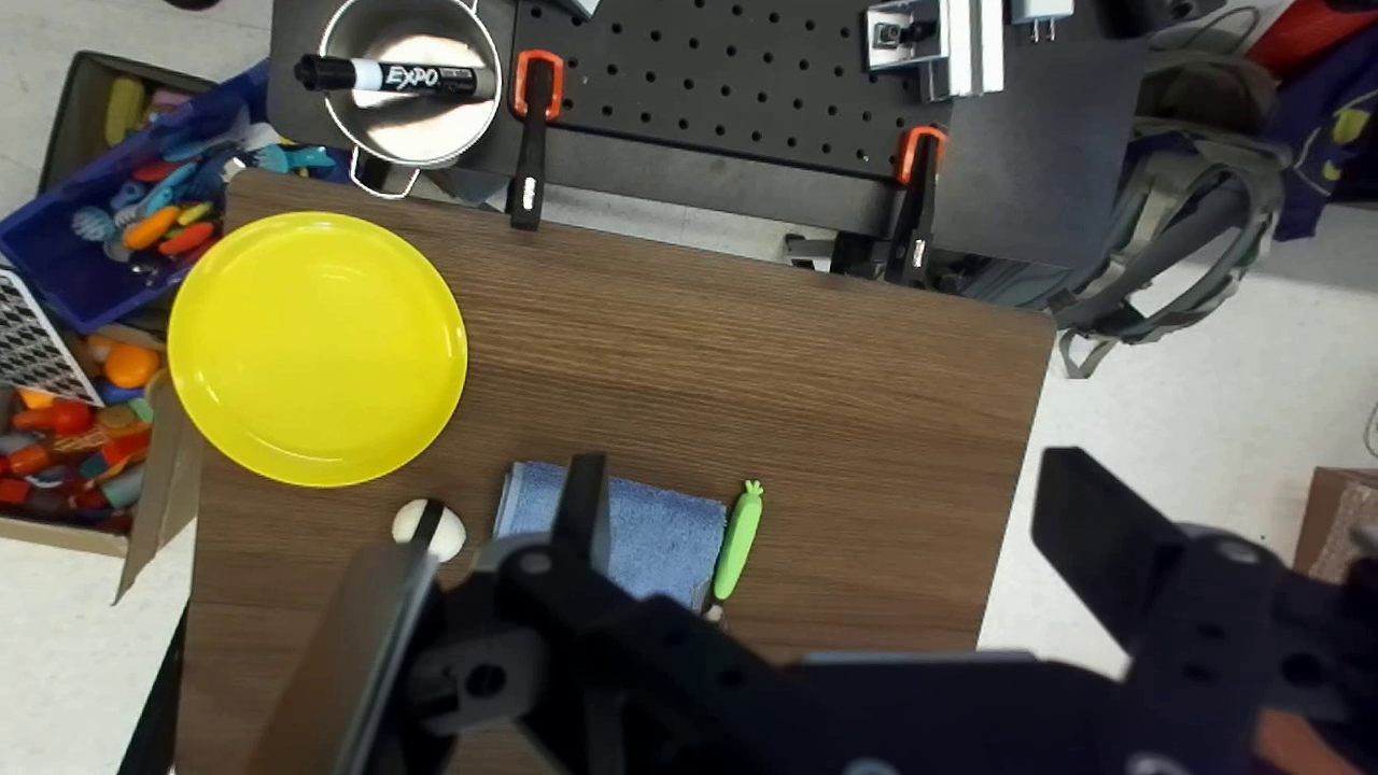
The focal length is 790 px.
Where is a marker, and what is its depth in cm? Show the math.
Position in the image: (327, 73)
Edge pixels: (294, 71), (496, 85)
Apparent size = sqrt((496 - 294)^2 + (85 - 71)^2) = 202 px
Physical size: about 11.9 cm
Distance from the camera = focal length * physical size / apparent size = 790 * 11.9 / 202 = 46.5 cm
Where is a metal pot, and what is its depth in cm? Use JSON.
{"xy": [413, 130], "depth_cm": 52.6}
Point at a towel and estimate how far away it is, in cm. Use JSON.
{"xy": [668, 523], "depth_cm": 58.5}
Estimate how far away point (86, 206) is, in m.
0.93
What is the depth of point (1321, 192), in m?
1.13
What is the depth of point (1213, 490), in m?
1.64
